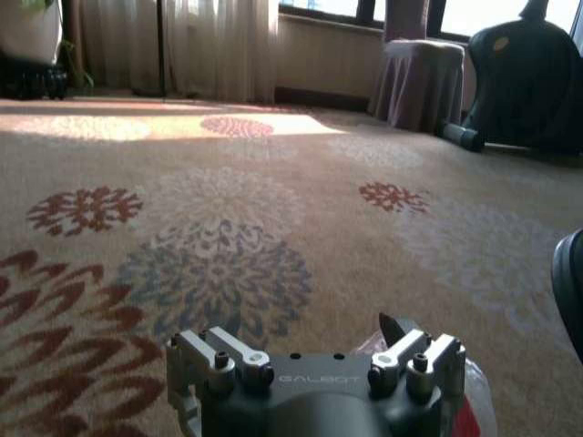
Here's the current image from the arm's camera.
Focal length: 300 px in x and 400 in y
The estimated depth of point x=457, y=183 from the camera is three feet.
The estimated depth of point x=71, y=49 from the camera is six feet.
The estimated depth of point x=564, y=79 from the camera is five feet.
